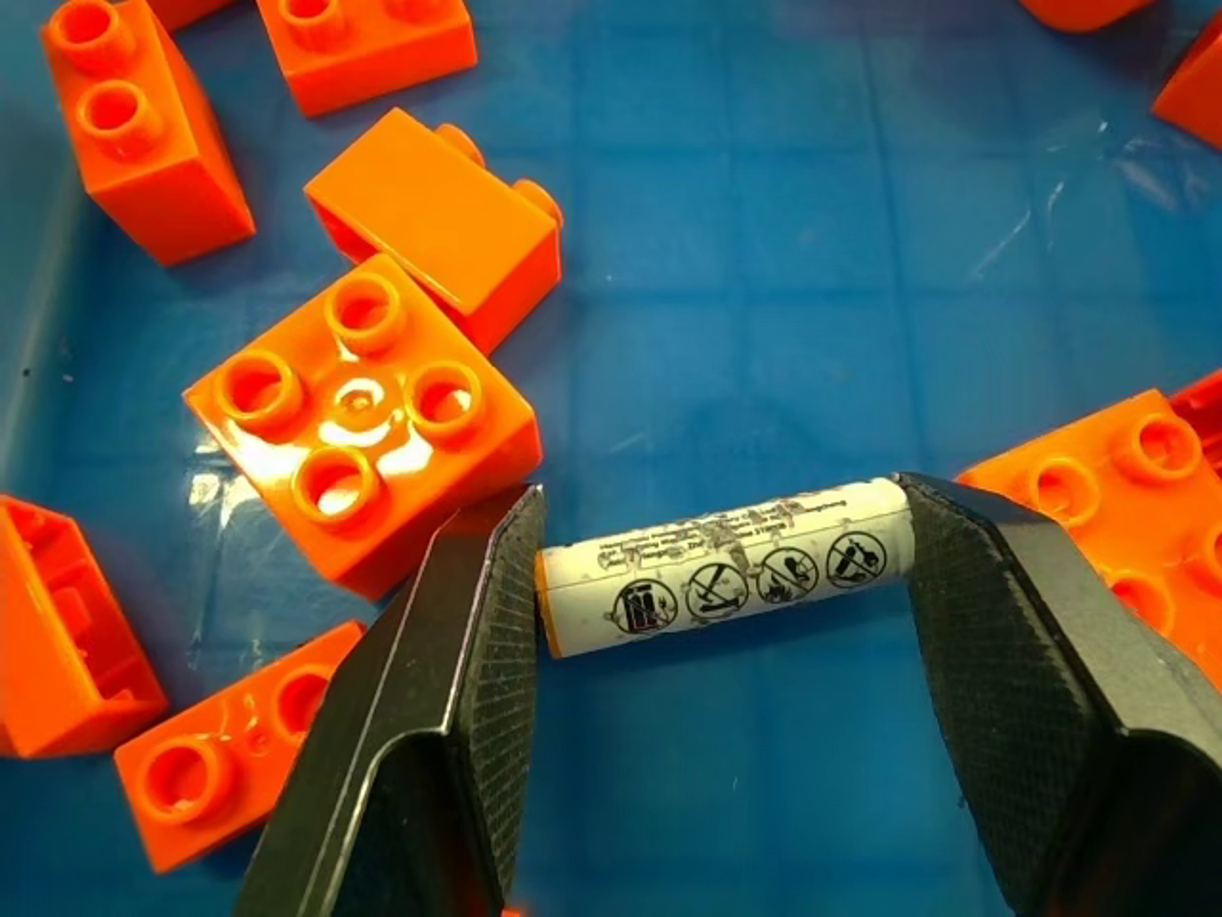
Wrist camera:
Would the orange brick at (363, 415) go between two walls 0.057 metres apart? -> Yes
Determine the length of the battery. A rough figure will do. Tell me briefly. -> At its longest, the battery measures roughly 0.05 metres.
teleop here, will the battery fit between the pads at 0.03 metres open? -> Yes
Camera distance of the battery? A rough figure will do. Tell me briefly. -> The battery sits 0.10 metres from the camera.
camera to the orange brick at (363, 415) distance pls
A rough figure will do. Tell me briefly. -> Along the camera's viewing axis, the orange brick at (363, 415) is 0.09 metres out.
